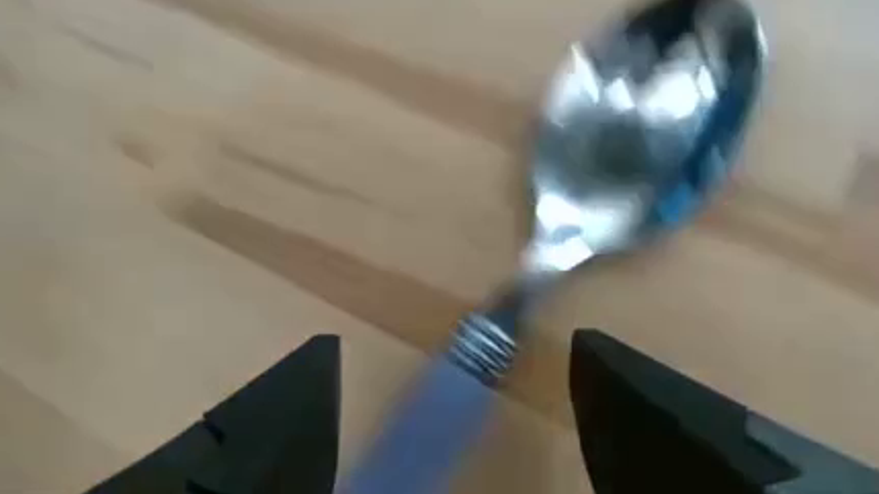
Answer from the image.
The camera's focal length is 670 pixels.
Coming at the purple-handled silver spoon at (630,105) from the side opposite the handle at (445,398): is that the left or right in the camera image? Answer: right
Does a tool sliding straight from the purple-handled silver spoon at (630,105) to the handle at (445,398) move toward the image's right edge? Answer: no
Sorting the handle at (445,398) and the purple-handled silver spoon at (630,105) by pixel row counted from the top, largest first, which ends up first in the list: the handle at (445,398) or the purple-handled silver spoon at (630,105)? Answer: the handle
